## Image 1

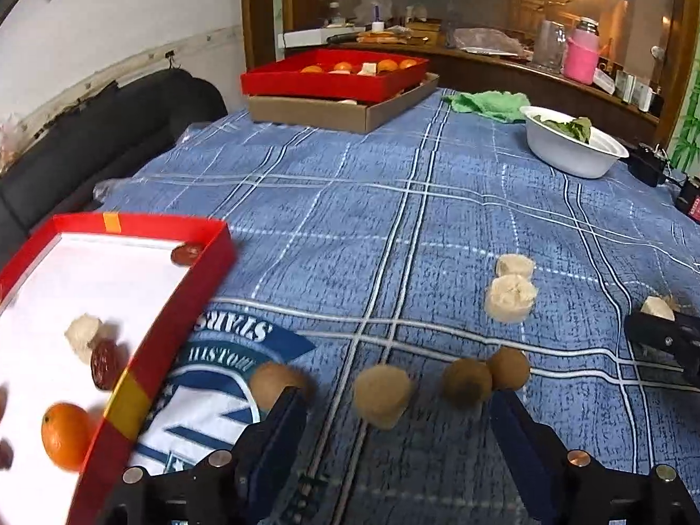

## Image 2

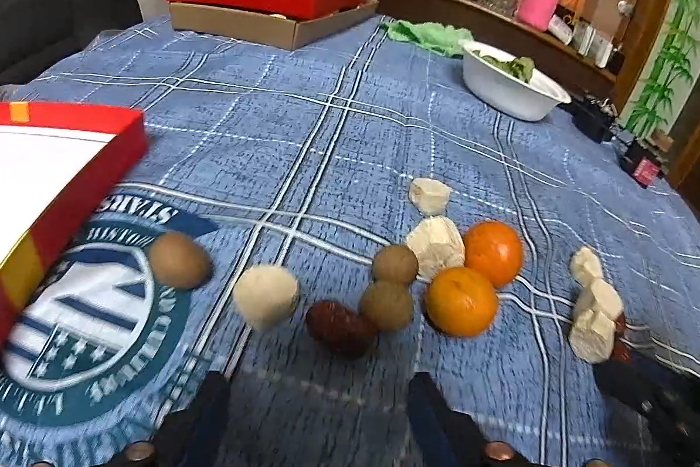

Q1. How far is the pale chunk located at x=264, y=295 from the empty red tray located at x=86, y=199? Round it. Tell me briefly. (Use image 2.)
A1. Estimated: 11 cm.

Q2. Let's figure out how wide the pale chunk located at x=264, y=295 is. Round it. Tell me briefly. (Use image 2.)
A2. Around 3 cm across.

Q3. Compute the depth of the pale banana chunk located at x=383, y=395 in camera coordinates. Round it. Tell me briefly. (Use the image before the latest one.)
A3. 13 cm or so.

